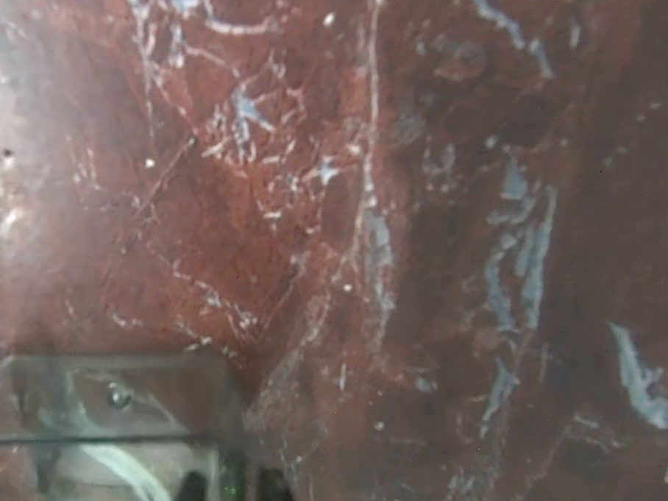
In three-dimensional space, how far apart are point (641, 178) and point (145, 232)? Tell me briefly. distance from point (641, 178) to point (145, 232) is roughly 0.095 m
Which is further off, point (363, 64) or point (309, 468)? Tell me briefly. Depth comparison of point (363, 64) and point (309, 468): the farther is point (309, 468).
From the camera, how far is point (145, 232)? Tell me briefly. From the viewpoint of this photo, point (145, 232) is 0.088 m away.
